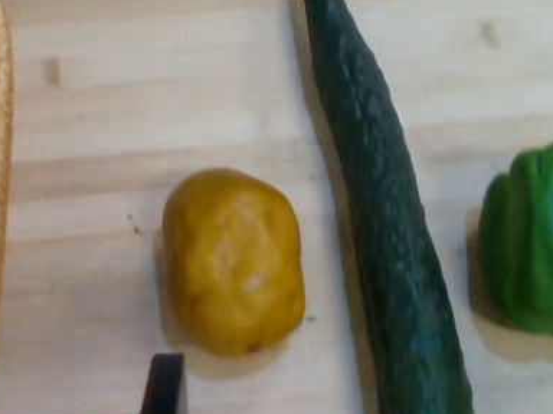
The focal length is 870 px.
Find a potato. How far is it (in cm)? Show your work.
Location: (232, 260)
Endpoints: (225, 169), (241, 355)
Span in the image = sqrt((241 - 225)^2 + (355 - 169)^2) = 187 px
Physical span: about 8.6 cm
Depth = focal length * physical span / span in the image = 870 * 8.6 / 187 = 40.0 cm
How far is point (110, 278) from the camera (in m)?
0.425
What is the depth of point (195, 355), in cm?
40.4
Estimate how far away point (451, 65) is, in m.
0.487
